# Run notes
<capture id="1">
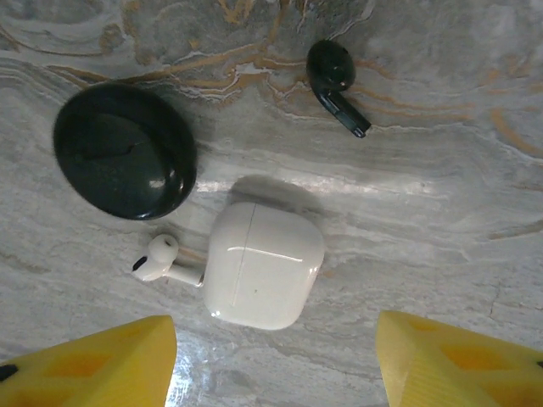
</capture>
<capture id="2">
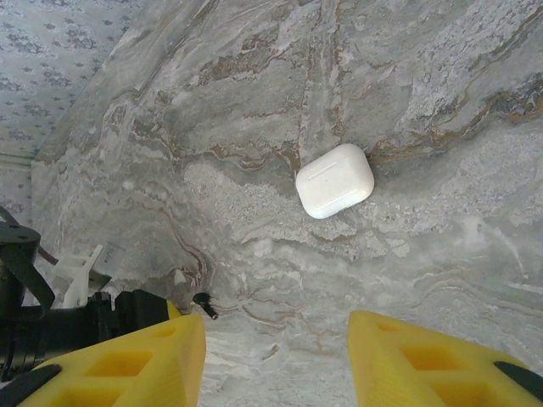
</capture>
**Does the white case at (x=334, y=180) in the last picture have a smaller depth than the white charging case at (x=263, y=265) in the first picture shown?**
No.

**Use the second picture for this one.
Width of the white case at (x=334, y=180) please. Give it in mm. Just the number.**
59

